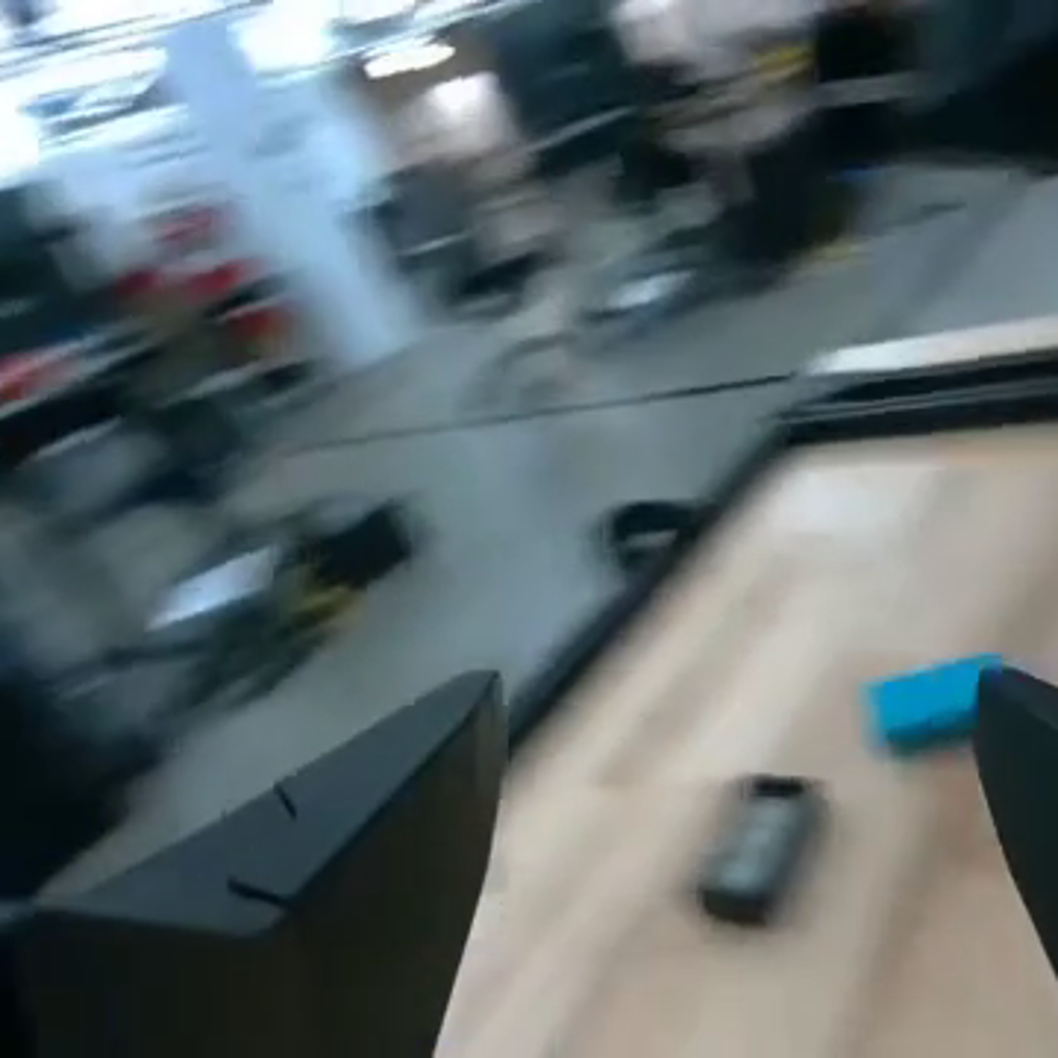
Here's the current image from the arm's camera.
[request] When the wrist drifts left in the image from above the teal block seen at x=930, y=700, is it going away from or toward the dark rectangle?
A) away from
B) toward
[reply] B
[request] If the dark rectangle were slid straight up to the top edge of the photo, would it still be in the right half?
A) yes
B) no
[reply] A
